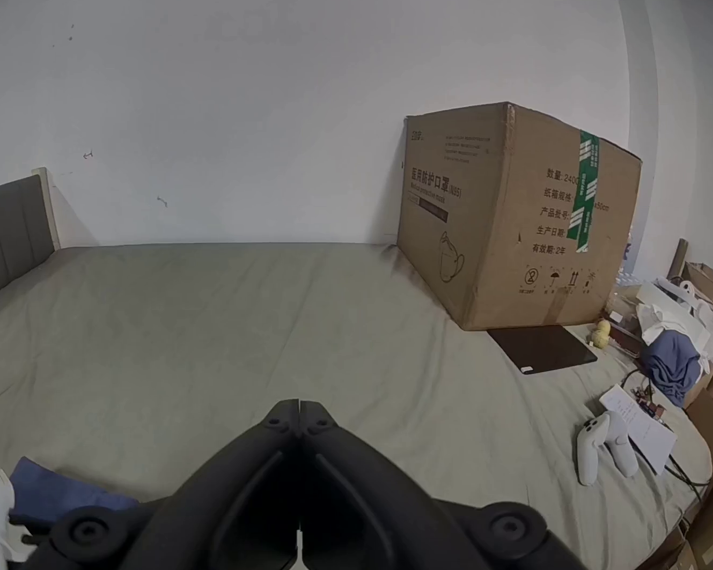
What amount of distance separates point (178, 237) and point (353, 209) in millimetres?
698

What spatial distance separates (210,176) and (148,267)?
40.7cm

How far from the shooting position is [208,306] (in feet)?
2.123

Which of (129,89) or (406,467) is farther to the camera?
(129,89)

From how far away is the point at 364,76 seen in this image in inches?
36.33

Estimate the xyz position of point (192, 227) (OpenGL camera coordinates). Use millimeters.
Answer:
(-625, 225, -1040)

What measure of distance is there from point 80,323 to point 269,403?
1.668 feet

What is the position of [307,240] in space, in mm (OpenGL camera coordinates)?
(-189, 173, -1166)

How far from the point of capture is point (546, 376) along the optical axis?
21.46 inches

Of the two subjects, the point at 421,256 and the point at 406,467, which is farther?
the point at 421,256

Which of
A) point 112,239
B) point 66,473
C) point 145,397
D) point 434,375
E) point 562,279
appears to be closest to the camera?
point 66,473

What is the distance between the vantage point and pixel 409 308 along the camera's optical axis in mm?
745

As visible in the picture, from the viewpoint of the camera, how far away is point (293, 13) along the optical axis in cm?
76.7

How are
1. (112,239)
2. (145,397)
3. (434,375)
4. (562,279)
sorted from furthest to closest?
(112,239), (562,279), (434,375), (145,397)

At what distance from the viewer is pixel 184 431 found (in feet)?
1.139

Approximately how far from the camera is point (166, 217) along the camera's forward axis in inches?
39.35

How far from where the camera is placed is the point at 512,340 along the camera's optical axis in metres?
0.655

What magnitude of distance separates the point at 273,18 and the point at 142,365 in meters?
1.131

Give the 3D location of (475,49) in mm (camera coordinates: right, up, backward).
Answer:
(520, 903, -923)

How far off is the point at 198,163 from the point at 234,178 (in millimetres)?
150

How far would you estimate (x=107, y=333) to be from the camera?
1.602 ft

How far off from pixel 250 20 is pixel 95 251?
1063 mm
